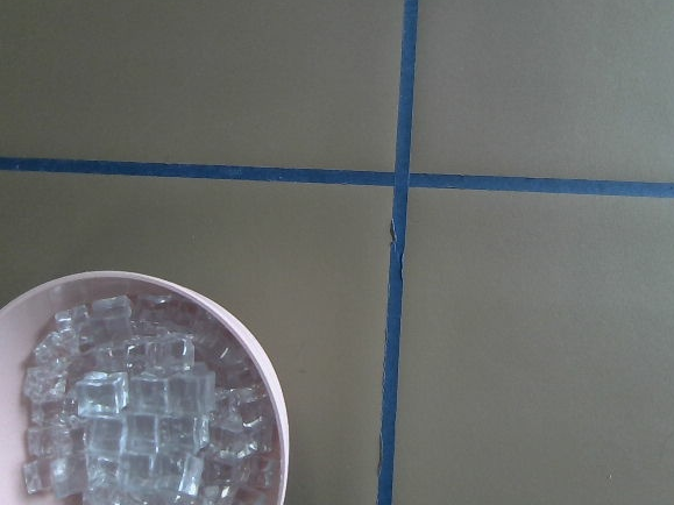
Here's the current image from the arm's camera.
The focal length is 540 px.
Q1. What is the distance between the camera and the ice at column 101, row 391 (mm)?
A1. It's about 333 mm away.

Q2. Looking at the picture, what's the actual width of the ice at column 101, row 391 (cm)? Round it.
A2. About 3 cm.

